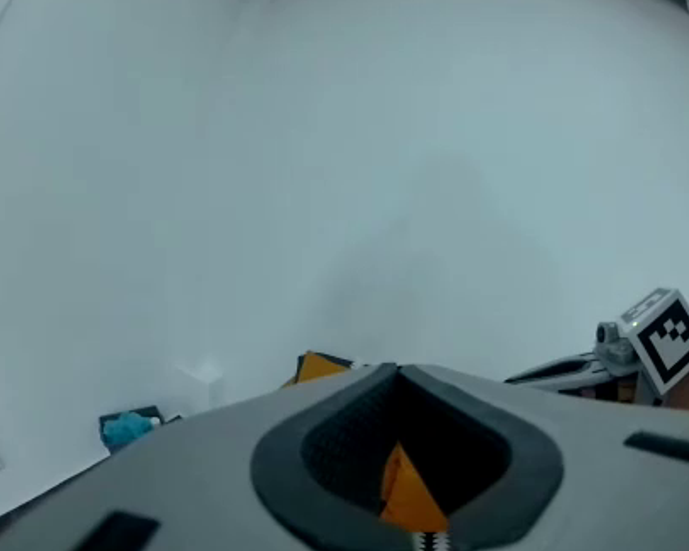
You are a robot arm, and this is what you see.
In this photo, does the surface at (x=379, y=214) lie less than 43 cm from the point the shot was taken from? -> no
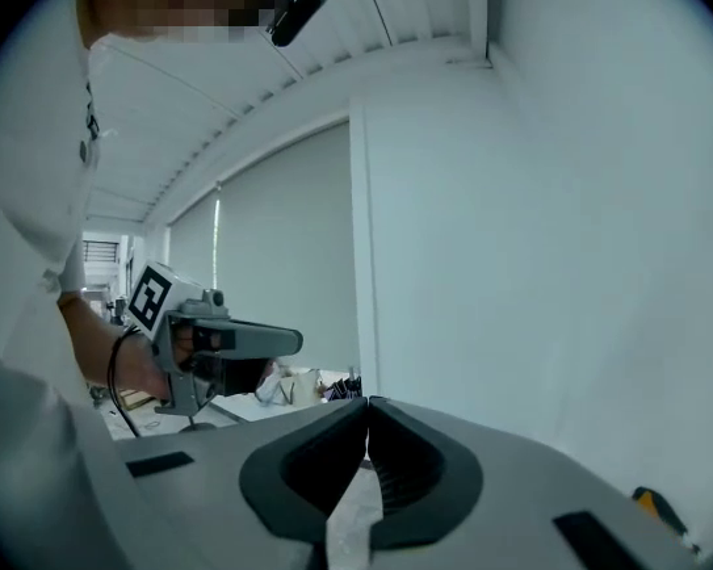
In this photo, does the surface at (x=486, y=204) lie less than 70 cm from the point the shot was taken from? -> no
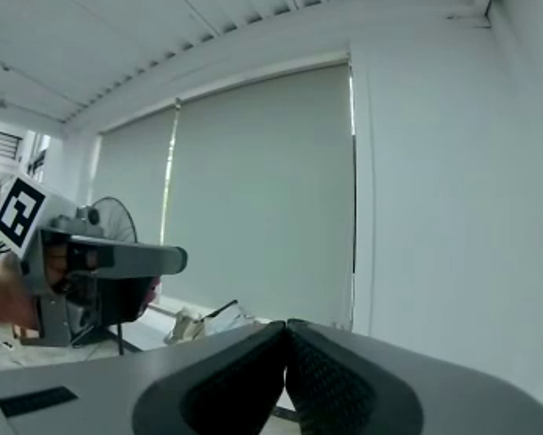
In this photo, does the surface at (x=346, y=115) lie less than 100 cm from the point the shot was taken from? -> no
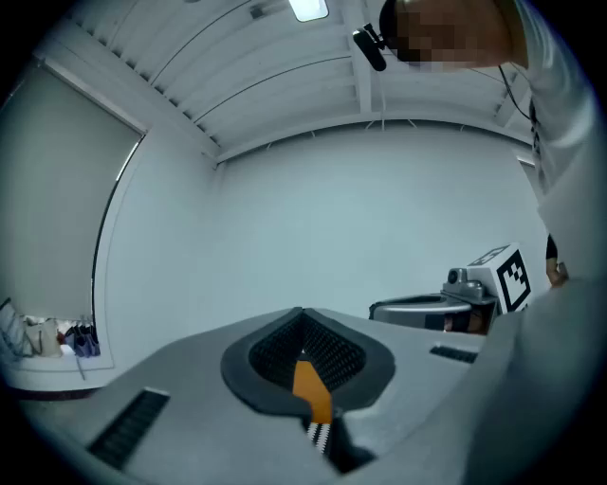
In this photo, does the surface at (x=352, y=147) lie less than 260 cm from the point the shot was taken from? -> yes
